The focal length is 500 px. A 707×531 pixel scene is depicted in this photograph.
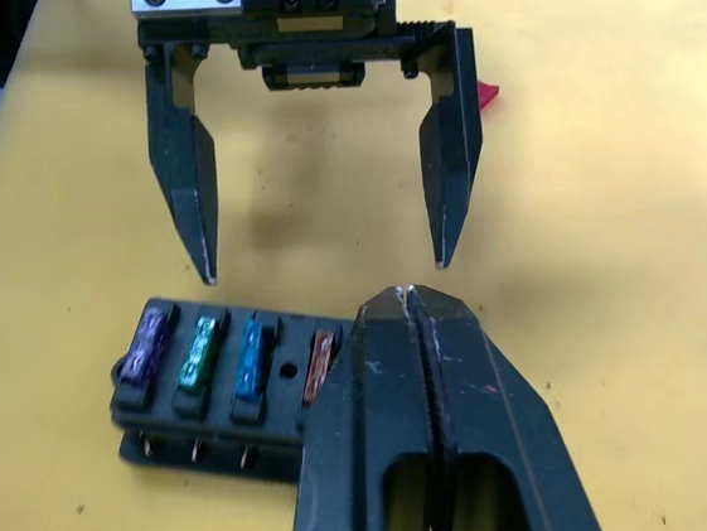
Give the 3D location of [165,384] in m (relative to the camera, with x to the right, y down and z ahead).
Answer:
(-0.053, 0.033, 0.141)

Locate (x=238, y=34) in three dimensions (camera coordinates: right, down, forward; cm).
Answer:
(-3.5, -7.0, 15.1)

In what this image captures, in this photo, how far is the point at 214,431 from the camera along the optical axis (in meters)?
0.137

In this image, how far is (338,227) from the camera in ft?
0.629

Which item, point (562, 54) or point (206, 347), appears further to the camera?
point (562, 54)

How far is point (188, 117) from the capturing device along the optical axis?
15.2cm

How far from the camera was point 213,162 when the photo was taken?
16.6 cm

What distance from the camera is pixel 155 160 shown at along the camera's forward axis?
0.492 feet

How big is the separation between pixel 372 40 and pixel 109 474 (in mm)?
159

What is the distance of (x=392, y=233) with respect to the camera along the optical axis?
0.190m

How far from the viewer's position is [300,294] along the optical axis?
0.590 feet

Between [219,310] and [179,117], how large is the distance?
0.197ft

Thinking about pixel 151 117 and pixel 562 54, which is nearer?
pixel 151 117

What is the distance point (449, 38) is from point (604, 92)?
113 millimetres

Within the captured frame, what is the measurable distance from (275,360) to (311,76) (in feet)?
0.321

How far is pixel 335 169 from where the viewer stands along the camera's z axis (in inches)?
8.03
